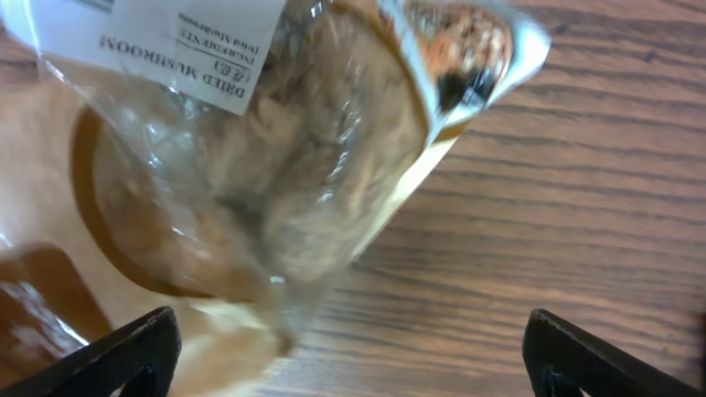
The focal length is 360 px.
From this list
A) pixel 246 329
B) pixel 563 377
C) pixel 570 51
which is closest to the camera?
pixel 563 377

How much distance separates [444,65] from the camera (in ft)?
0.41

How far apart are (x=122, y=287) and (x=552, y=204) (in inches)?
7.07

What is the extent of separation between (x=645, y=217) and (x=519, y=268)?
6.3 centimetres

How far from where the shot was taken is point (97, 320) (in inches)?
5.59

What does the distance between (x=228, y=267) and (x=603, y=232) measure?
0.17 meters

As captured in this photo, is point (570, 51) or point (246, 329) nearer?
point (570, 51)

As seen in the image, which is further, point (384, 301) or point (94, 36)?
point (384, 301)

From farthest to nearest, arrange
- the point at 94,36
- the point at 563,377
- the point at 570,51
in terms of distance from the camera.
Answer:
the point at 570,51 → the point at 94,36 → the point at 563,377

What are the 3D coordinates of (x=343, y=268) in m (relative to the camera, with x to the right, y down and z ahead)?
(-0.003, 0.030, 0.149)

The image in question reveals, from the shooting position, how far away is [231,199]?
13.2 cm

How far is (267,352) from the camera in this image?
0.16 m

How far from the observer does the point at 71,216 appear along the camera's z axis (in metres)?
0.13

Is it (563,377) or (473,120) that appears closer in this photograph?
(563,377)

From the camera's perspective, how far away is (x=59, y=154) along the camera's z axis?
0.12 meters

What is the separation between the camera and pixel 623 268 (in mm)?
171

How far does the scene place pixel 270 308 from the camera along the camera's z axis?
0.15m

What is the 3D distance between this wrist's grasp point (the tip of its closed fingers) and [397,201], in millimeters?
61

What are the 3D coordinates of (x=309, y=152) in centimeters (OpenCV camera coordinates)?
(-1.5, -1.6, 13.0)

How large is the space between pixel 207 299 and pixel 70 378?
0.09 m

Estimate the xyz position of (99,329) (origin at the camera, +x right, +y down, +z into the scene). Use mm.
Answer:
(-101, 53, 143)

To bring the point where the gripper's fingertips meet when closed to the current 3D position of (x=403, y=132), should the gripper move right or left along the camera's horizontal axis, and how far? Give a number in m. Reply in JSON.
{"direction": "right", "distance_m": 0.020}

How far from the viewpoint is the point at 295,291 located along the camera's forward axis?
0.491 ft

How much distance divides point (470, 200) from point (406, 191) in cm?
2.8

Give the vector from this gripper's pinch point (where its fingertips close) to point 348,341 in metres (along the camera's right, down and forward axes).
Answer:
(-0.001, 0.031, 0.068)

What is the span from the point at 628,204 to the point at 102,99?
8.38 inches

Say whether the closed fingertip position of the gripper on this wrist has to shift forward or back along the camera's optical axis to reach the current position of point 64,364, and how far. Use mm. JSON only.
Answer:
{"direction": "back", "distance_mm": 31}
